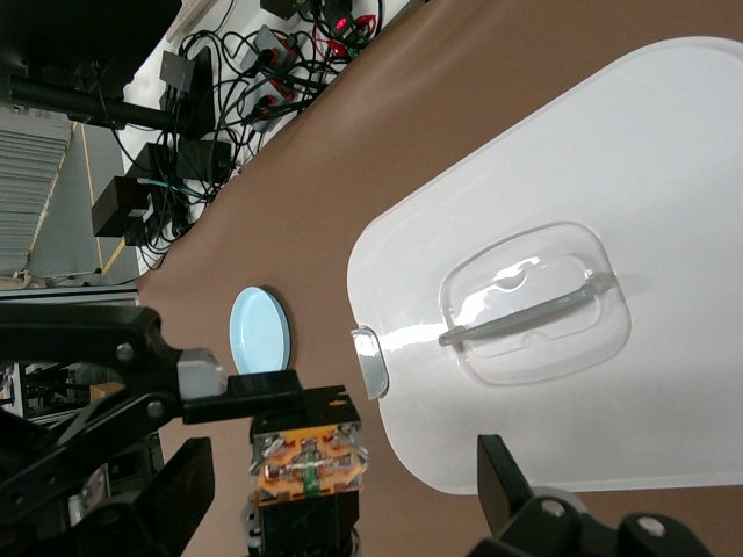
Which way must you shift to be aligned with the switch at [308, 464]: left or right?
left
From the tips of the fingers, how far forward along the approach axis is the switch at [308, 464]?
0.6 inches
